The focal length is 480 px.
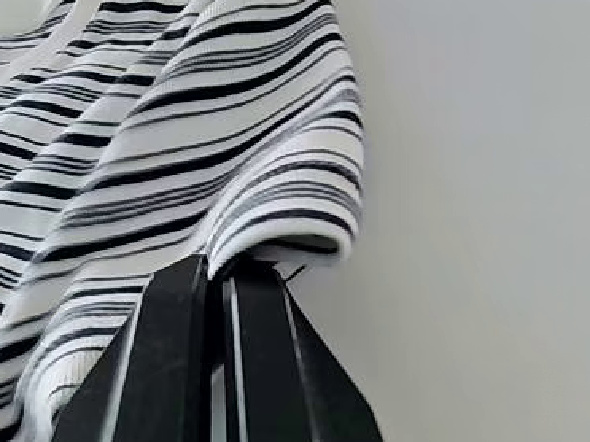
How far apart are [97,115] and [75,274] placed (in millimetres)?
64

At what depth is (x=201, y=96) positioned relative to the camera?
13.3cm

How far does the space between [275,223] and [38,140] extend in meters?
0.11

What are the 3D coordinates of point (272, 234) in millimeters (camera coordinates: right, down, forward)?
(-4, 2, 85)

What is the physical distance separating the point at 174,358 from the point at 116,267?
0.06 metres

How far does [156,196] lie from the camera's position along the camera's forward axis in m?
0.12

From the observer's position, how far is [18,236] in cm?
13.4

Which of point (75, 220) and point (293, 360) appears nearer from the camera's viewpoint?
point (293, 360)

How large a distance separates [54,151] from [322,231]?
0.11 m

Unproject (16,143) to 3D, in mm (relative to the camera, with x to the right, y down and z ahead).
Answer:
(-97, -27, 158)

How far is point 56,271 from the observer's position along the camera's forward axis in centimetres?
11.3

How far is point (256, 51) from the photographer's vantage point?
0.14m

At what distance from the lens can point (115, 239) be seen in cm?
11.6

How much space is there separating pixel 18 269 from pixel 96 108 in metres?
0.06

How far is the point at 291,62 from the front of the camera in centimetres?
13.8

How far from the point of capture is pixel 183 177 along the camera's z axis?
121 mm

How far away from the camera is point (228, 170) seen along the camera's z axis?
4.70 inches

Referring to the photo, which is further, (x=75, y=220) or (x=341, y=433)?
(x=75, y=220)

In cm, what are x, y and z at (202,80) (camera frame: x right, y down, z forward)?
(-2.6, -4.0, 13.6)
